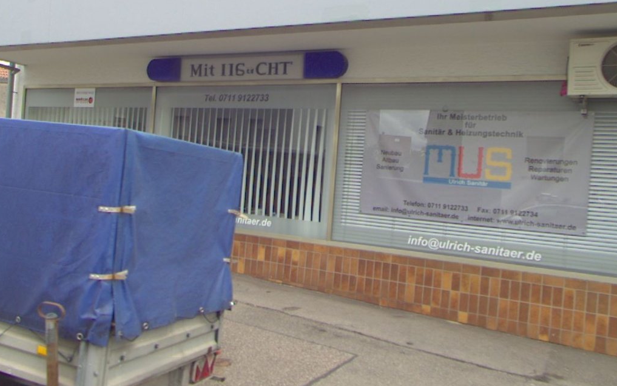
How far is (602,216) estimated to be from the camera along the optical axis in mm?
6341

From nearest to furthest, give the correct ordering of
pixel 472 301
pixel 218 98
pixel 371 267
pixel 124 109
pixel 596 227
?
1. pixel 596 227
2. pixel 472 301
3. pixel 371 267
4. pixel 218 98
5. pixel 124 109

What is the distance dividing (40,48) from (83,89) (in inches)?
57.3

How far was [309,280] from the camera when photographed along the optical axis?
7.58 meters

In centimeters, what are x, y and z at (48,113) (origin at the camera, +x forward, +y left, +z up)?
(1009, 455, 133)

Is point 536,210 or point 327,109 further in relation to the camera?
point 327,109

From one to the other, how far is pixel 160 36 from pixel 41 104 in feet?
14.1

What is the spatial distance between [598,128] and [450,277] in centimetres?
210

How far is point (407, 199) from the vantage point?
7.12 metres

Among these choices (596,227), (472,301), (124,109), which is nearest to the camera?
(596,227)

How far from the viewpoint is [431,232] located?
22.9 feet

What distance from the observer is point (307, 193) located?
908cm

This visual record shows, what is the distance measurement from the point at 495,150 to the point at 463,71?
921mm

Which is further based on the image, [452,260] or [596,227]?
[452,260]

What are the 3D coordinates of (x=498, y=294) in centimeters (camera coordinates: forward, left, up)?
(660, -201, -103)

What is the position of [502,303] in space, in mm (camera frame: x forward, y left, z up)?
(6598, -2044, -1121)

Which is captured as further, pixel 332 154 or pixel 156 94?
pixel 156 94

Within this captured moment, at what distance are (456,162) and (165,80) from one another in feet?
13.9

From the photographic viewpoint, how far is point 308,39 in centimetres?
691

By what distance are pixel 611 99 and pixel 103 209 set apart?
17.5ft

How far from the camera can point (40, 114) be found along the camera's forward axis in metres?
10.2

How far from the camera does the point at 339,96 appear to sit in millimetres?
7445

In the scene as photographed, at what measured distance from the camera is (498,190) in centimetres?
668
